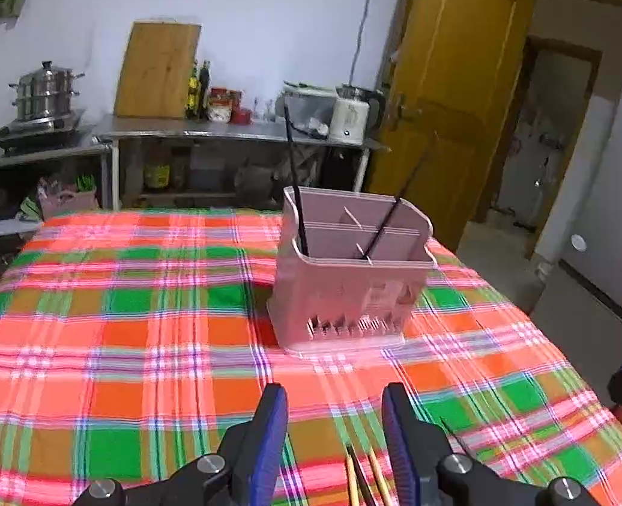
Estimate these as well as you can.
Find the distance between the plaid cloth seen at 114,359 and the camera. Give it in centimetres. About 30.5 centimeters
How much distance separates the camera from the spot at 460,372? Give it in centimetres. About 37.5 centimeters
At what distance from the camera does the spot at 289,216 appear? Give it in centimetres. About 35.2 centimeters
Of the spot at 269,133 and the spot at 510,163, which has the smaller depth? The spot at 269,133
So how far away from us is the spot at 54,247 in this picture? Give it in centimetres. About 45.6 centimeters
